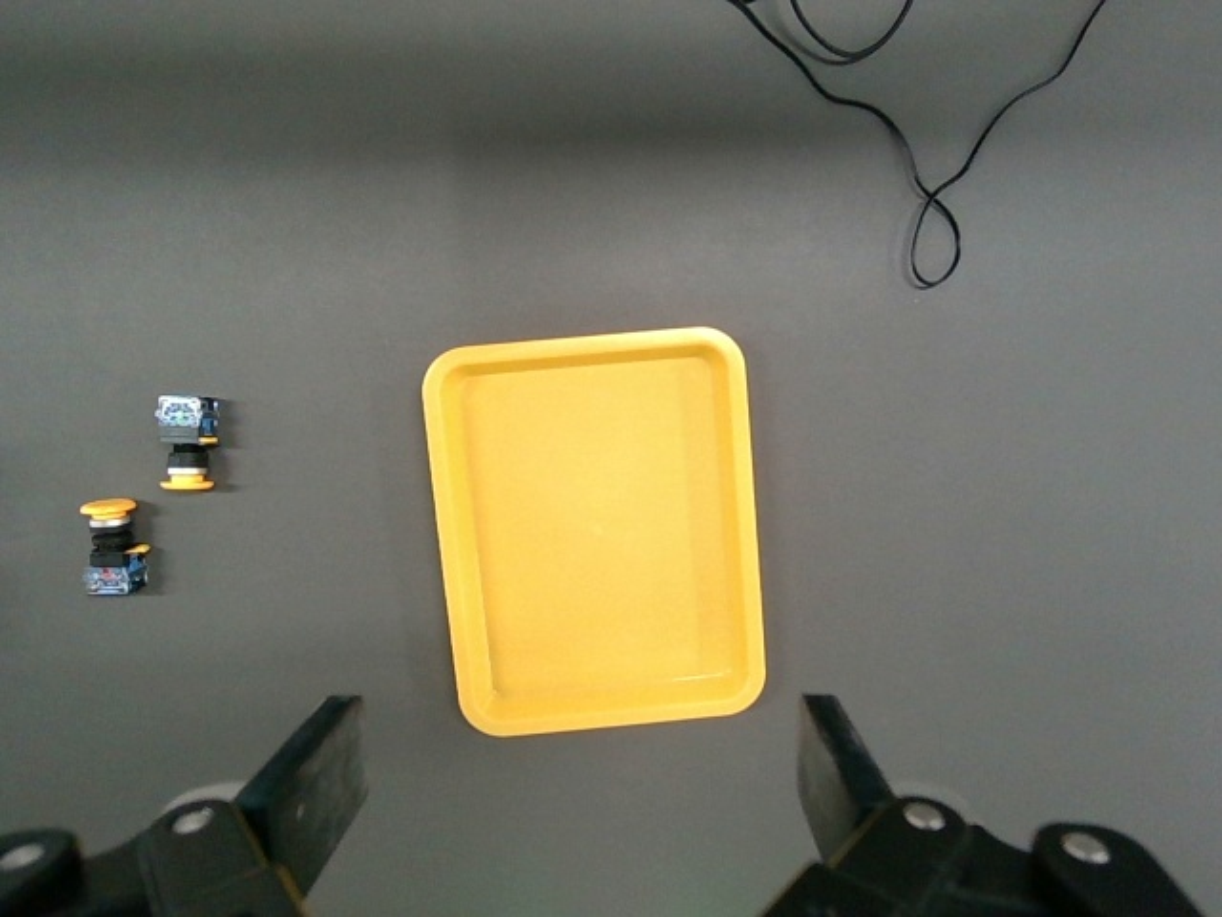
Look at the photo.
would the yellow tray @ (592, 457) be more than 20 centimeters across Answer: yep
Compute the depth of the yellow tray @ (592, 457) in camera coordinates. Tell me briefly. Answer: The range from the camera to the yellow tray @ (592, 457) is 0.642 meters.
